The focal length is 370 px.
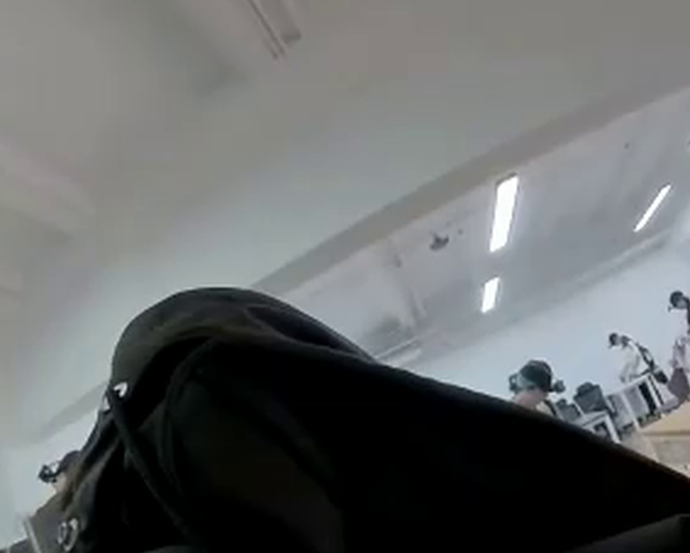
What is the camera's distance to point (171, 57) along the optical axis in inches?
73.07

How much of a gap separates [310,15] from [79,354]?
2358mm

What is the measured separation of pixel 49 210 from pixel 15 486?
72.16 inches

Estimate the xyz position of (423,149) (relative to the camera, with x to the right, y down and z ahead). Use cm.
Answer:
(33.6, -54.5, 160.2)

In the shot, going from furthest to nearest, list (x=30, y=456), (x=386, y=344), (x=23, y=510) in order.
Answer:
(x=386, y=344) > (x=30, y=456) > (x=23, y=510)

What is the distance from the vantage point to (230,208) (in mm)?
1808

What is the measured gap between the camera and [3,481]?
1528 mm

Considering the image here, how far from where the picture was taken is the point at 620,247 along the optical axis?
240.22 inches

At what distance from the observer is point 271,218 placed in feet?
5.61

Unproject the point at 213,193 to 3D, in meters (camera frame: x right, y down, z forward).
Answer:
(-0.674, -0.451, 1.876)

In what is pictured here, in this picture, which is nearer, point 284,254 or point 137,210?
point 284,254

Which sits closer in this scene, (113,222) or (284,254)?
(284,254)

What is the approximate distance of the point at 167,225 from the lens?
1.91m

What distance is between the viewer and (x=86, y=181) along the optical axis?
2.12 metres

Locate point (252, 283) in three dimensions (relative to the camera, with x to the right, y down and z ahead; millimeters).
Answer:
(-411, 26, 1622)

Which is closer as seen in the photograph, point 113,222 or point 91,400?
point 91,400

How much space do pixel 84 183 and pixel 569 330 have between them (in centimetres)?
667.8

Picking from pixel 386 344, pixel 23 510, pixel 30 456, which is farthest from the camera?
pixel 386 344

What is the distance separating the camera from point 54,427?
1.85 metres

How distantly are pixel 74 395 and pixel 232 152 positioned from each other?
5.520ft

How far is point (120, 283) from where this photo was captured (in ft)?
6.21

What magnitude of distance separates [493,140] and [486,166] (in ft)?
0.38

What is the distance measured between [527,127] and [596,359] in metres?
5.50
